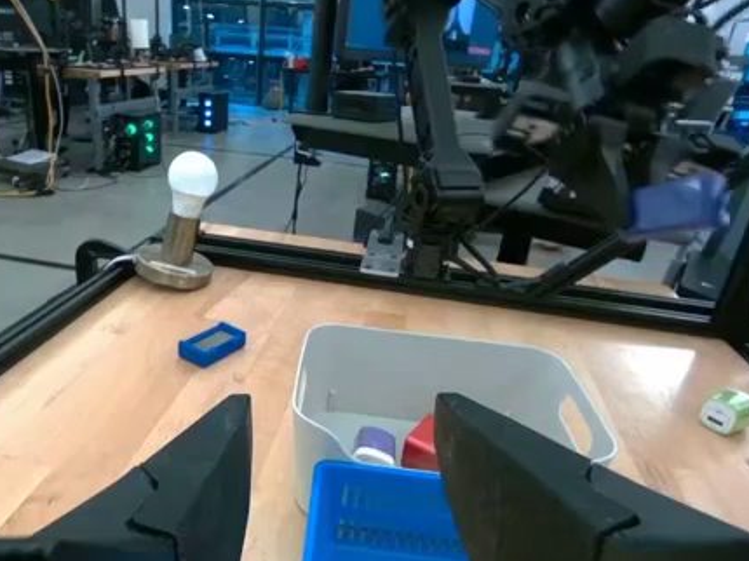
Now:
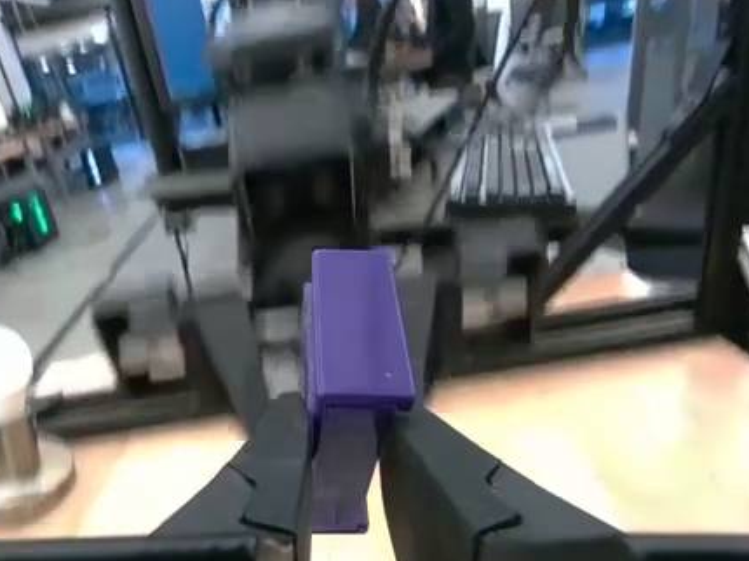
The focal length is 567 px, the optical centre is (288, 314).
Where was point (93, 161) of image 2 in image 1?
[209, 105]
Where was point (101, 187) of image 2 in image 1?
[208, 132]
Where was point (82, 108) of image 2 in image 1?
[213, 55]
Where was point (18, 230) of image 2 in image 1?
[128, 144]
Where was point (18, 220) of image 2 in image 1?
[131, 134]
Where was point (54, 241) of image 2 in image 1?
[154, 167]
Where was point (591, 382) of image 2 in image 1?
[611, 335]
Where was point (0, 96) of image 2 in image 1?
[149, 22]
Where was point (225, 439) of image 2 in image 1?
[325, 292]
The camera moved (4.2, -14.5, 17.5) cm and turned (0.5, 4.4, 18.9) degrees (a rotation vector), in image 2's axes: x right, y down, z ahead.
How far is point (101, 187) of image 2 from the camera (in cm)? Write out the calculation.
In image 1: (208, 132)
Lens distortion: small
With the camera's turn undone = (208, 132) rotated by (-0.5, -4.4, -18.9) degrees = (109, 178)
Disparity in y = 178 − 187 = -9 px, too small to triangulate
Estimated depth ≈ 519.0 cm
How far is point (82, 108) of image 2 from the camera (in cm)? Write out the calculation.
In image 1: (213, 55)
Lens distortion: small
With the camera's turn undone = (213, 55) rotated by (-0.5, -4.4, -18.9) degrees = (88, 102)
Disparity in x = 88 − 82 = 6 px, too small to triangulate
Estimated depth ≈ 489.9 cm
